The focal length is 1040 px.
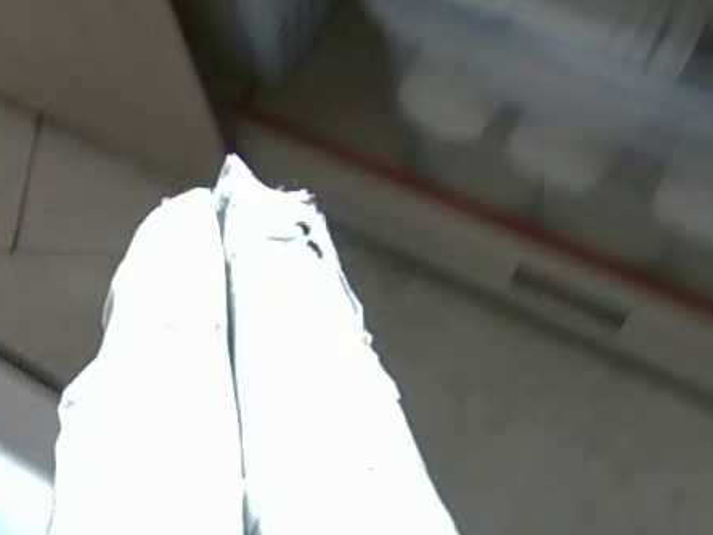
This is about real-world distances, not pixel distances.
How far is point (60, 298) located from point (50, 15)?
0.862ft

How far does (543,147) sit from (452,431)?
0.748 feet

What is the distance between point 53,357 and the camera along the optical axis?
78.5 cm

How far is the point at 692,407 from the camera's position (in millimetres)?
754

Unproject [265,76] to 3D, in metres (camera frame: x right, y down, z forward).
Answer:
(-0.068, -0.136, 0.742)

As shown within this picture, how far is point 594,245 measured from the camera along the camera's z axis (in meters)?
0.681

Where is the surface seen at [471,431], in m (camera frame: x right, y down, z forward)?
(0.074, 0.114, 0.754)

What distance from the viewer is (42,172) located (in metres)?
0.845

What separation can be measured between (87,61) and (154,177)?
18.2 cm

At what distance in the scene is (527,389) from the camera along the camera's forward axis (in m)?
0.763

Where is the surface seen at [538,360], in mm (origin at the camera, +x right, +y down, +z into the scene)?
(121, 66, 771)

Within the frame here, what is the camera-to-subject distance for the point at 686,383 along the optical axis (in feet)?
2.488

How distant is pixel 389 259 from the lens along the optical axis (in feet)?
2.634

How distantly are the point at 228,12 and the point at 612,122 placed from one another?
0.252 m

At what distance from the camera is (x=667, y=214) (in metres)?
0.619

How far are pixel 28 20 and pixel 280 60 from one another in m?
0.182

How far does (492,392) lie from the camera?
763 millimetres
